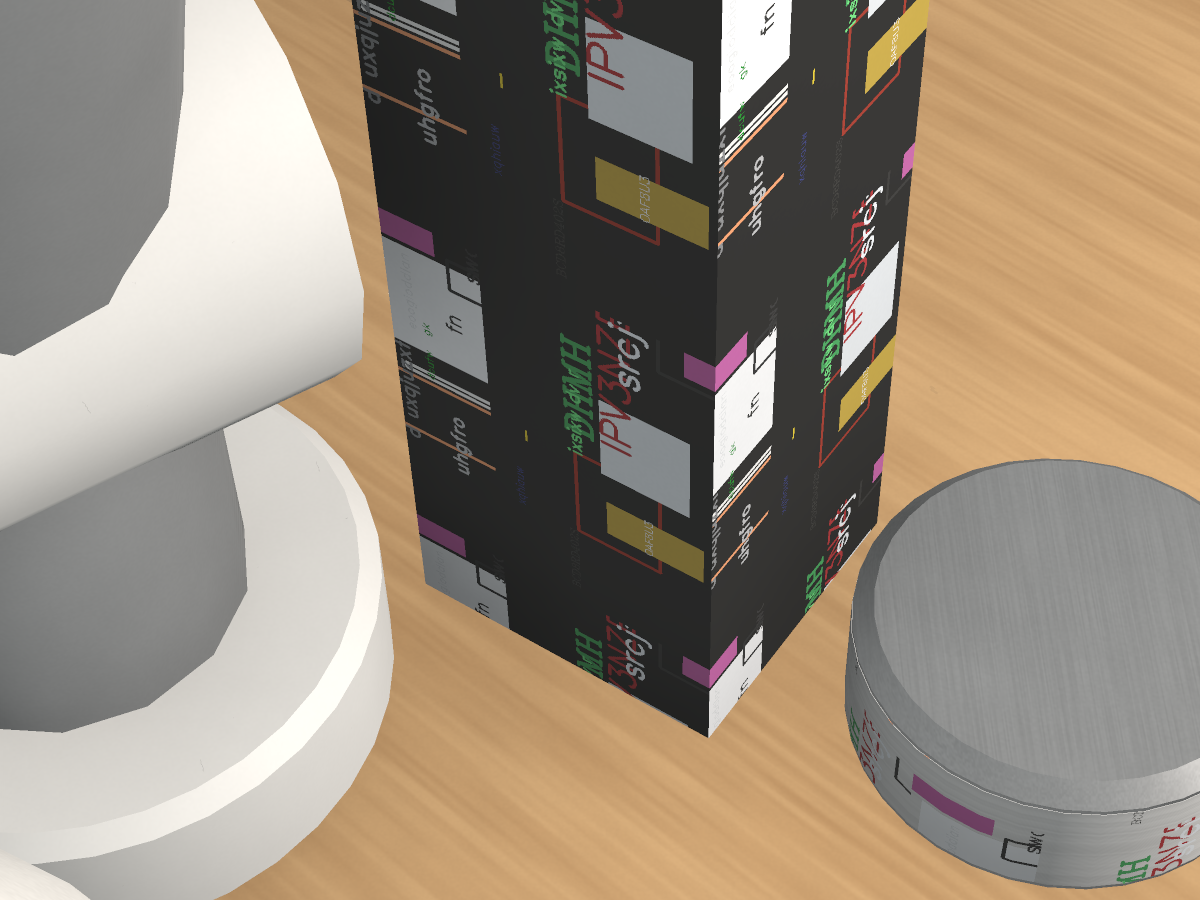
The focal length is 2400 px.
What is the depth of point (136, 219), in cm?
35.8
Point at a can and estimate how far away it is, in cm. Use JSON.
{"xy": [1036, 672], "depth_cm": 45.1}
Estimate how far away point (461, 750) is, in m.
0.48
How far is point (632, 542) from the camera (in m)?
0.45
